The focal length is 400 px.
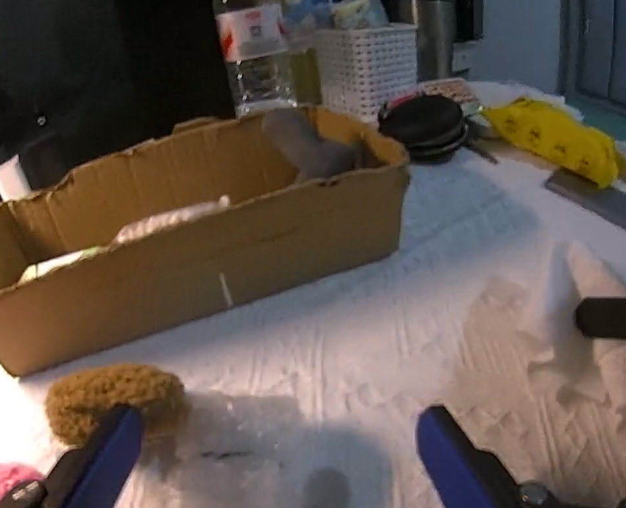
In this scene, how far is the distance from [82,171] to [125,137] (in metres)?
0.68

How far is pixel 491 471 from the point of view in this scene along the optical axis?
0.250ft

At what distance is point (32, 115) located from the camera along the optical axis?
625 millimetres

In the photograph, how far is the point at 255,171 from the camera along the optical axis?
0.31m

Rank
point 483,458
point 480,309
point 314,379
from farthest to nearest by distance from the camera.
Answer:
point 480,309 > point 314,379 > point 483,458

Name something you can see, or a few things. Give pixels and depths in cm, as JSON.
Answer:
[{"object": "steel cup", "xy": [430, 31], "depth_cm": 45.8}, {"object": "white woven basket", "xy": [367, 61], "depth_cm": 40.6}]

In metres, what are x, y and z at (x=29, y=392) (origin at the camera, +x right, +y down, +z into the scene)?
(-0.162, 0.075, 0.176)

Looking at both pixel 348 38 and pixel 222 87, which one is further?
pixel 222 87

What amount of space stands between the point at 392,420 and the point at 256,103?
0.31m

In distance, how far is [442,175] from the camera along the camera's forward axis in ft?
1.10

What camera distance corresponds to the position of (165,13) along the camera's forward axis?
2.527 ft

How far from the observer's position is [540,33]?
154.5cm

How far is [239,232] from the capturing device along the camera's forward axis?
187mm

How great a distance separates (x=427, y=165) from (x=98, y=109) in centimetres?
72.5

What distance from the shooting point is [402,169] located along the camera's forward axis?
0.21 m

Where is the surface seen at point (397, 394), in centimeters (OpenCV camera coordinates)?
(3.9, 6.2, 17.1)

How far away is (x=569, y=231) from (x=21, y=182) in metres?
0.46

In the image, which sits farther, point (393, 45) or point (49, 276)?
point (393, 45)
